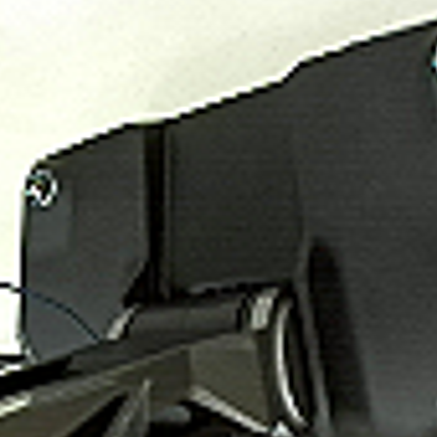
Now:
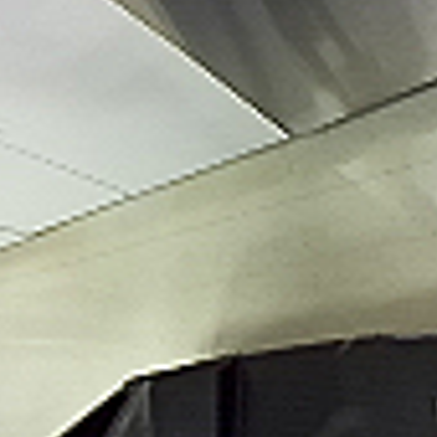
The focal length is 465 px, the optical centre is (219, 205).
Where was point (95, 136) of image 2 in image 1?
out of view
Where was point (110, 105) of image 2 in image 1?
out of view
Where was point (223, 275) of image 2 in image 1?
[141, 69]
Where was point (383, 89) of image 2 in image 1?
out of view
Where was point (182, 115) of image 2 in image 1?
out of view
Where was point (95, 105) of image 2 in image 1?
out of view
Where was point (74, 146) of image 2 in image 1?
out of view
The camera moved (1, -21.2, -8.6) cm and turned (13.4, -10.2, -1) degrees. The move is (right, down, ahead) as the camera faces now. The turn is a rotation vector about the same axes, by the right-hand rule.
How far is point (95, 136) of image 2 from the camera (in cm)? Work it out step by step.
Match in image 1: out of view, so can't triangulate
Depth by eye: about 93.2 cm
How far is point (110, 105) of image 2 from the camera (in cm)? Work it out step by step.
Match in image 1: out of view, so can't triangulate
Depth by eye: about 84.0 cm
